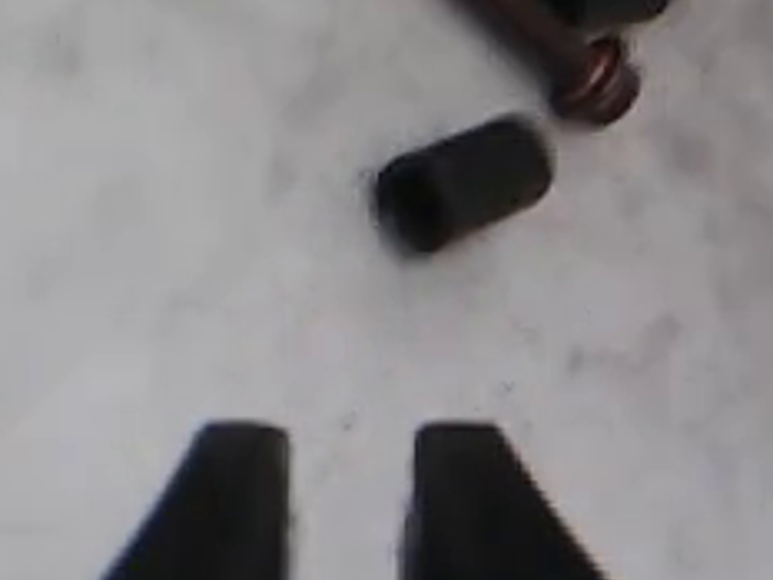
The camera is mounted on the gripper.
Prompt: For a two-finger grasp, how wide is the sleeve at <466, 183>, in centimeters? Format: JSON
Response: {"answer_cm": 1.7}

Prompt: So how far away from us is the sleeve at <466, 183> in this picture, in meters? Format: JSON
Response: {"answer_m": 0.279}

